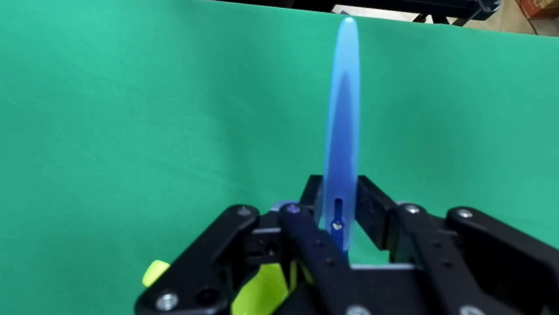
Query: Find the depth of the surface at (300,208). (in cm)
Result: 12.6 cm
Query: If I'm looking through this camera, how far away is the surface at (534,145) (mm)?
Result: 467 mm
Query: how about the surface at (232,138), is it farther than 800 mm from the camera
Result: nope
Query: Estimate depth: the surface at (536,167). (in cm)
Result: 45.2 cm
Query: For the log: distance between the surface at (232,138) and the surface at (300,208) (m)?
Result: 0.219 m
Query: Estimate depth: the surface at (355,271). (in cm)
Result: 9.0 cm
